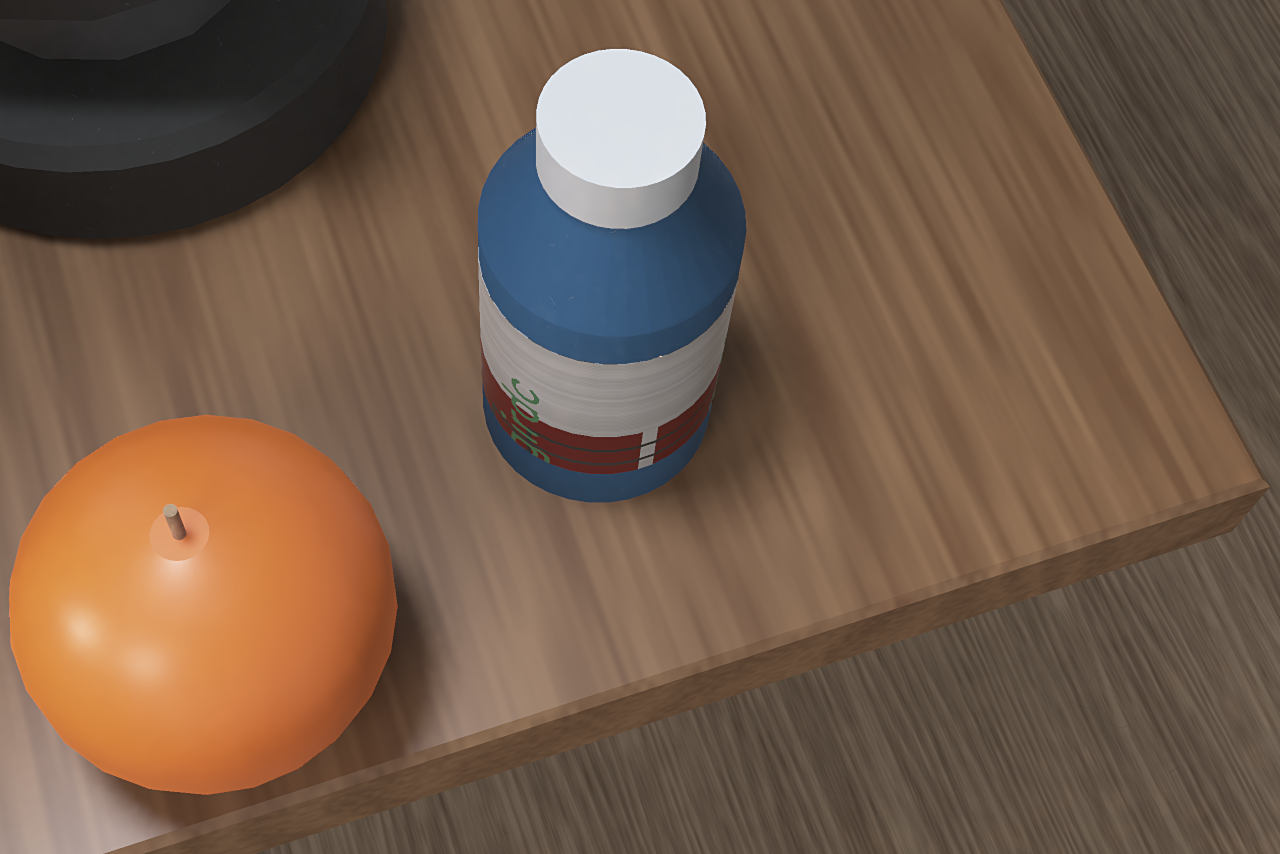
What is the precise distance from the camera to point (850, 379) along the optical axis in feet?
1.421

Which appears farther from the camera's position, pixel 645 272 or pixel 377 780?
pixel 377 780

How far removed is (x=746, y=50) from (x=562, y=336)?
0.151 meters

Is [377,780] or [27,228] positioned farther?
[27,228]

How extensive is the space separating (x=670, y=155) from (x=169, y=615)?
0.119 meters

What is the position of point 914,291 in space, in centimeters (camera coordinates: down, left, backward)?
(-3.2, -6.5, -44.5)

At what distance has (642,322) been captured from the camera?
13.69 inches

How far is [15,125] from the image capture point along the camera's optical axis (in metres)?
0.409

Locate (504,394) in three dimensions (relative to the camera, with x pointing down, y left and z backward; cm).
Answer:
(-0.7, 2.8, -39.0)

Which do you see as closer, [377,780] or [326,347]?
[377,780]

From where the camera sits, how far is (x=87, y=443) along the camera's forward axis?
16.30 inches

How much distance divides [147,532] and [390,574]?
0.050 meters

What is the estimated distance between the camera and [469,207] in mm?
448

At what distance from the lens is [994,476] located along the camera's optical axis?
42.4cm

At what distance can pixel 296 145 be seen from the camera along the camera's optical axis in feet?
1.428

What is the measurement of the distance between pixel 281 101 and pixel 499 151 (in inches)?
2.32

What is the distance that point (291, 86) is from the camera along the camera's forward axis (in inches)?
16.56
